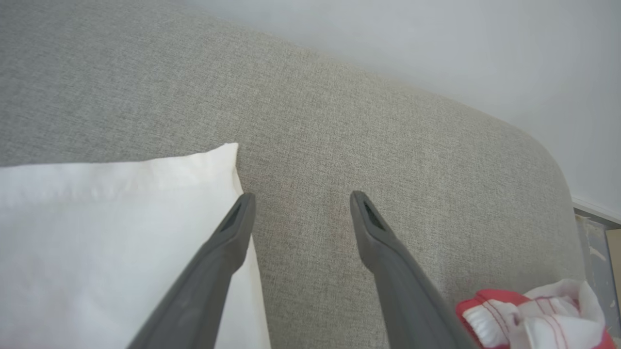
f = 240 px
Based on this photo, what's the distance between the spot at pixel (464,146) and the spot at pixel (289,66)? No need to be exact. Use a full sentence. In the real scene, the spot at pixel (464,146) and the spot at pixel (289,66) are separated by 17 centimetres, point to point.
Which has the larger depth value, the spot at pixel (577,178) or the spot at pixel (206,219)? Use a full sentence. Comparing the spot at pixel (577,178) with the spot at pixel (206,219), the object at greater depth is the spot at pixel (577,178).
please estimate depth for the spot at pixel (538,169)
No need to be exact. Use a full sentence. The camera sees the spot at pixel (538,169) at a depth of 25 centimetres.
What's the depth to the spot at pixel (143,177)? No need to be exact. Use a full sentence. The camera sees the spot at pixel (143,177) at a depth of 13 centimetres.
does the spot at pixel (169,77) exceed 10 centimetres in distance from the camera
(yes/no) Yes.
